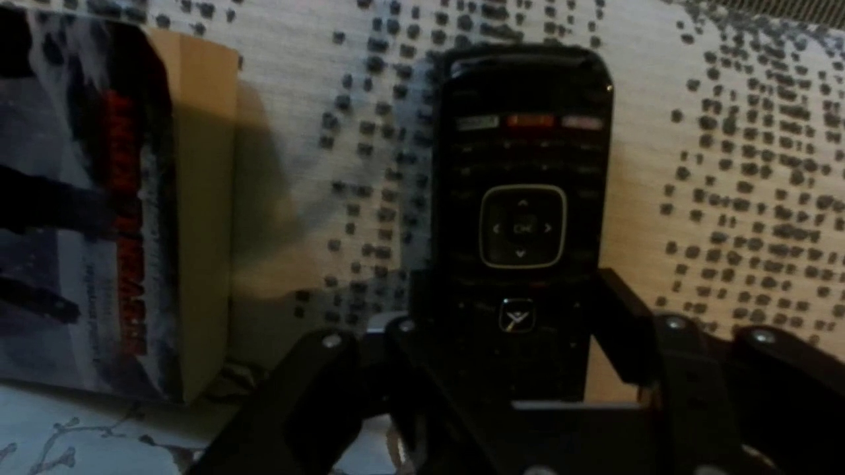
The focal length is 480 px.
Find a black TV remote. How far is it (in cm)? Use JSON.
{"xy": [526, 94], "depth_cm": 13.8}
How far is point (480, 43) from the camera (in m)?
0.160
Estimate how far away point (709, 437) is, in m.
0.077
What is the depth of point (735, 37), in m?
0.189
